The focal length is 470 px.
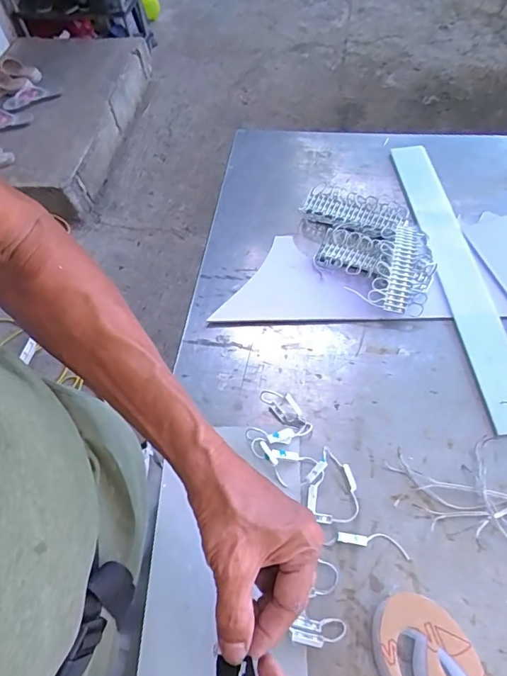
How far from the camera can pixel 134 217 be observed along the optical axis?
5.775 ft

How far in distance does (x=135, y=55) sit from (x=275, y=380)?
2065mm

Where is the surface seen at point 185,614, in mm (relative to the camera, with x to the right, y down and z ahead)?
(-61, 246, 418)

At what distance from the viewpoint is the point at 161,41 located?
2465 mm

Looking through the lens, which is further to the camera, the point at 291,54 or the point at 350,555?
the point at 291,54

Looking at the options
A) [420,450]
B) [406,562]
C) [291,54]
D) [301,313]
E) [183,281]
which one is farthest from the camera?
[291,54]

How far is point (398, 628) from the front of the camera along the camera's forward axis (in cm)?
35.9

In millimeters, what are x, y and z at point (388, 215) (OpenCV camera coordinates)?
(180, -163, 629)

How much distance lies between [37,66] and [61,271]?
2225mm

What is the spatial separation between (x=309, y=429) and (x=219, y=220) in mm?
333

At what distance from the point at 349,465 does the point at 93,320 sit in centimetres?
28.6

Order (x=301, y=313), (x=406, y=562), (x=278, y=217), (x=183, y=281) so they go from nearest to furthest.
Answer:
(x=406, y=562) < (x=301, y=313) < (x=278, y=217) < (x=183, y=281)

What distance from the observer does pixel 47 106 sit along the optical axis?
1.950 m

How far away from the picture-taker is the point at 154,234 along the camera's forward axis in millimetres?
1713

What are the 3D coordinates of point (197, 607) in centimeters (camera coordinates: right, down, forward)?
(-4.9, 23.8, 41.6)

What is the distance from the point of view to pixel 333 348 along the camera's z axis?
54.4 centimetres

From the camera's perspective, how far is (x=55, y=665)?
0.803 feet

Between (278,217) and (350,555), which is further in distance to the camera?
(278,217)

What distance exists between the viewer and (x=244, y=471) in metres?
0.326

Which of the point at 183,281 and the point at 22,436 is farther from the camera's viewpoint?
the point at 183,281

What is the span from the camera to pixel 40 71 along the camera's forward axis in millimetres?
2033

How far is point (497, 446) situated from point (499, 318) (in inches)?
6.18

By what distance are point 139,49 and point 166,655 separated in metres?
2.342
